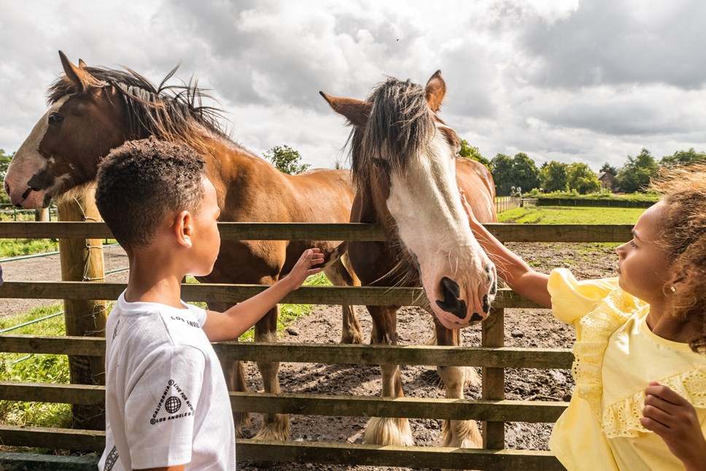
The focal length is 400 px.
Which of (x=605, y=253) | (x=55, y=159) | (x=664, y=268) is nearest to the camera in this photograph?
(x=664, y=268)

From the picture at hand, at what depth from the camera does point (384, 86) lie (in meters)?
2.44

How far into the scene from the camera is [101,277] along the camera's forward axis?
125 inches

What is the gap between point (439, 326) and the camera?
118 inches

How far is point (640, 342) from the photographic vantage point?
1.29m

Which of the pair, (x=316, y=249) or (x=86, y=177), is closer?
(x=316, y=249)

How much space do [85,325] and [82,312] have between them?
0.10m

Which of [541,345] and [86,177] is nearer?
[86,177]

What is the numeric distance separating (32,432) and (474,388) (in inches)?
150

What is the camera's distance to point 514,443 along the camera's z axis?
10.6 ft

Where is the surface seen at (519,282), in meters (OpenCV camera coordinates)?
(0.81, 0.23, 1.98)

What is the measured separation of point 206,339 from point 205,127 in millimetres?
2575

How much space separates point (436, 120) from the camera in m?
2.51

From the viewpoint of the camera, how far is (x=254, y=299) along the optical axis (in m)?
1.88

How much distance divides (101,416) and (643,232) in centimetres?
375

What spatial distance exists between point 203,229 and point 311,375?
3.76 metres

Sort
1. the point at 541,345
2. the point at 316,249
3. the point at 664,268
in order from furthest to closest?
the point at 541,345 → the point at 316,249 → the point at 664,268

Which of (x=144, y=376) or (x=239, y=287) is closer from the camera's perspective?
(x=144, y=376)

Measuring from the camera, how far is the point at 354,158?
279 cm

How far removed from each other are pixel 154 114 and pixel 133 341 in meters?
2.55

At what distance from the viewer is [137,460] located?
101cm

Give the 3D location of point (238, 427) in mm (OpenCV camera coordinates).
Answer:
(-974, 1626, 3430)

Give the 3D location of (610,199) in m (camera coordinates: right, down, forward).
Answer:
(36.62, -5.09, 57.62)
